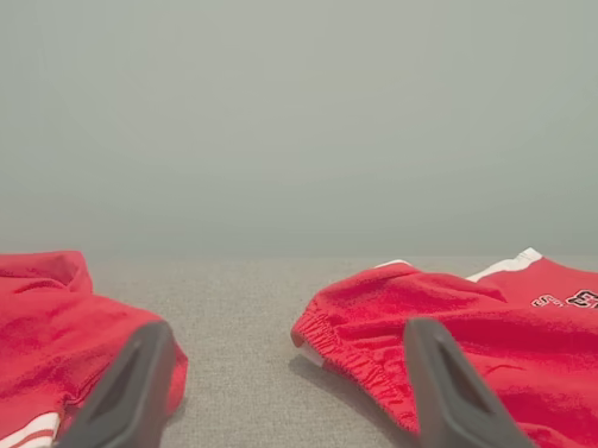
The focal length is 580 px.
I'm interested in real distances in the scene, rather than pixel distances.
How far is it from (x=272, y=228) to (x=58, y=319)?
0.529 metres

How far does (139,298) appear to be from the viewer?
418 mm

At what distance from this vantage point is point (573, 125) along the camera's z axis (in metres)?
0.783

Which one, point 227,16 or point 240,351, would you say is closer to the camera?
point 240,351

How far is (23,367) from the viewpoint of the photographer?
0.266 meters

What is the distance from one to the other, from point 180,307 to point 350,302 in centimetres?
12.9

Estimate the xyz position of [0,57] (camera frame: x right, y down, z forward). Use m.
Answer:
(-0.350, -0.194, 0.707)

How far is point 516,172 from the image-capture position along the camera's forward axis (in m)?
0.801

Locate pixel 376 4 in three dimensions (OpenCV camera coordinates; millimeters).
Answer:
(89, -254, 715)

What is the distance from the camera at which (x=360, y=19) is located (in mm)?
721

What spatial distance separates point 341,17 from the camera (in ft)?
2.358

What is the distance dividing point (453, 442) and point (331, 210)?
0.727 metres

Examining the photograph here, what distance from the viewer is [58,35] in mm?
702

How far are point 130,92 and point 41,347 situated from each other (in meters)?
0.509

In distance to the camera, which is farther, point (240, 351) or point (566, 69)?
point (566, 69)

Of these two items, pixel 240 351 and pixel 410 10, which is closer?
pixel 240 351

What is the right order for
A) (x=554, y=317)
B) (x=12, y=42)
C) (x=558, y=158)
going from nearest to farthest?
(x=554, y=317) < (x=12, y=42) < (x=558, y=158)

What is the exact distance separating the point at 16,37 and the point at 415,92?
0.477 metres

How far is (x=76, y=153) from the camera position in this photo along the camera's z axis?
2.470 feet

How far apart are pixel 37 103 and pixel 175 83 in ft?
0.556

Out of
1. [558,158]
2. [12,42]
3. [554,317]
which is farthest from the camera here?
[558,158]

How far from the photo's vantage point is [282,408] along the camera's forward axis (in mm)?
298

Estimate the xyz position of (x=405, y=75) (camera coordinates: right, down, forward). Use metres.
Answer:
(0.130, -0.180, 0.746)
